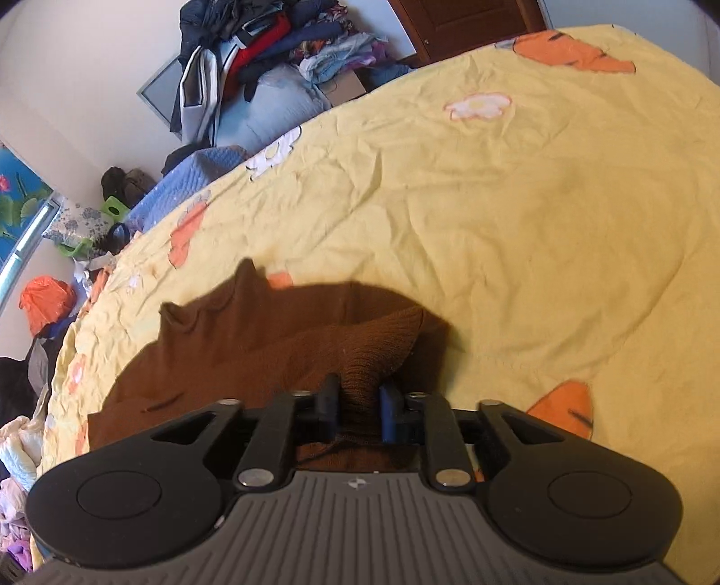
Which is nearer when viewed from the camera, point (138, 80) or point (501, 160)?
point (501, 160)

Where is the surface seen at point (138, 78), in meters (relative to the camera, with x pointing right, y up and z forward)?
(-1.647, 1.697, 1.699)

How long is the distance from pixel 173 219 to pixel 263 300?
0.461 metres

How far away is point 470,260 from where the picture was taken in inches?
7.62

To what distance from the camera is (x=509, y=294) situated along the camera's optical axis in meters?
0.169

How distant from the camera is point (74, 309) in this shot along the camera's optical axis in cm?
109.4

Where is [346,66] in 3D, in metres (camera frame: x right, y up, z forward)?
(-0.057, 1.328, 1.549)

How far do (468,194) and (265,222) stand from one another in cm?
22.5

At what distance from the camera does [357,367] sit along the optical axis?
13.7cm

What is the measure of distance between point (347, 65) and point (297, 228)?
176.7cm

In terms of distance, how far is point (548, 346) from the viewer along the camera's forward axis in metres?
0.143

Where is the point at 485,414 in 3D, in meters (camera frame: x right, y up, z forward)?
(0.035, -0.030, 0.083)

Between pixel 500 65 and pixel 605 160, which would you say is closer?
pixel 605 160

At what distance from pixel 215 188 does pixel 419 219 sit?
444mm

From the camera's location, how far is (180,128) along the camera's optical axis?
1852mm

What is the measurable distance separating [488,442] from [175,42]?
270.0 cm

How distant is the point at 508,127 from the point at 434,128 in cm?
7.7

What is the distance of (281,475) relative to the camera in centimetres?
5.8

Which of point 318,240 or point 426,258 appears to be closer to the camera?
point 426,258

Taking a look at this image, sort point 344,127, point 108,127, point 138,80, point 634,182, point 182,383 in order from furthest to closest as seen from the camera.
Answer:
point 108,127, point 138,80, point 344,127, point 182,383, point 634,182

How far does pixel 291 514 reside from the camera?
0.048 metres

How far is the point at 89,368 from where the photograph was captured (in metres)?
0.478

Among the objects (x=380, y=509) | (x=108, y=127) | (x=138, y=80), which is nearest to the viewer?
(x=380, y=509)
